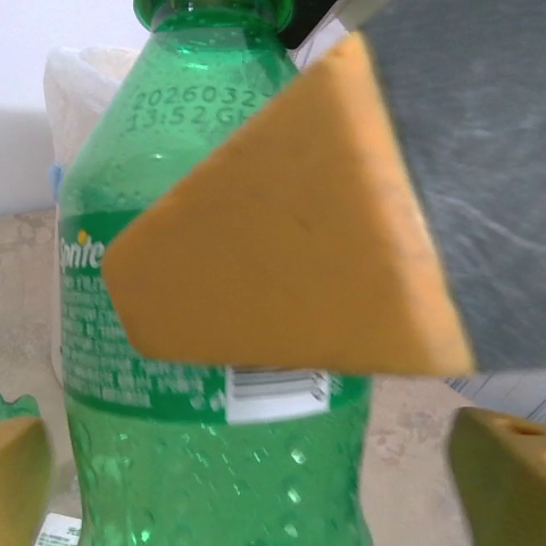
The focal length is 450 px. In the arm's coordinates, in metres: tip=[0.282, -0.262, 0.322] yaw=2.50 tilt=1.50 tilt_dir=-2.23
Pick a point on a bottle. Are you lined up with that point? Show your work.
Bottle: pixel (167, 125)
Going straight down, the gripper lands: below the image
Offset right in the image ~ -0.032 m
Offset up in the image ~ 0.023 m
Image right, in the arm's axes = (cos(yaw), sin(yaw)) = (cos(2.50), sin(2.50)) = (-0.801, 0.598)
Image up, in the arm's axes = (-sin(yaw), cos(yaw)) = (-0.598, -0.801)
Move = offset right * image right + offset up * image up = -0.032 * (-0.801, 0.598) + 0.023 * (-0.598, -0.801) = (0.012, -0.038) m
Target = tip + move = (0.282, -0.262) + (0.012, -0.038) = (0.294, -0.300) m
Distance to move = sqrt(0.012**2 + (-0.038)**2) = 0.040 m
Lined up (within 0.02 m)? 0.040 >= 0.02, so no
